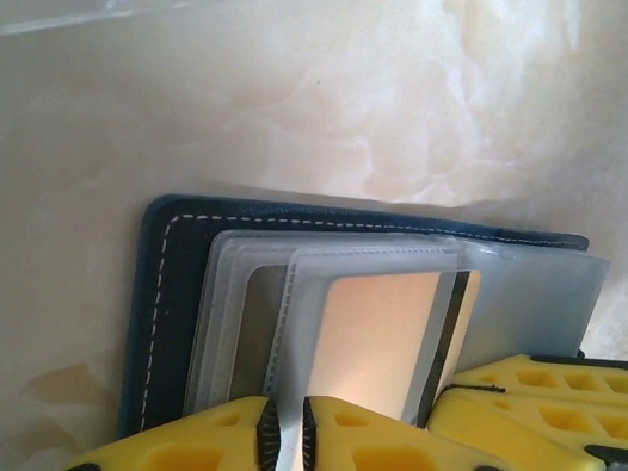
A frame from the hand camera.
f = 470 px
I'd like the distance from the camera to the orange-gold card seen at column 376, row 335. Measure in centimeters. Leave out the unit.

10.7

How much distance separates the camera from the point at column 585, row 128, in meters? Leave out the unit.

0.165

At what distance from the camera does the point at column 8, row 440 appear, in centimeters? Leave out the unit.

7.2

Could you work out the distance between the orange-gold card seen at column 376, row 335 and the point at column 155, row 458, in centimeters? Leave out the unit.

5.6

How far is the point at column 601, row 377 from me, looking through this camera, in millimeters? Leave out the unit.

140

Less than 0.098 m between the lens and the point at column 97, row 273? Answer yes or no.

yes

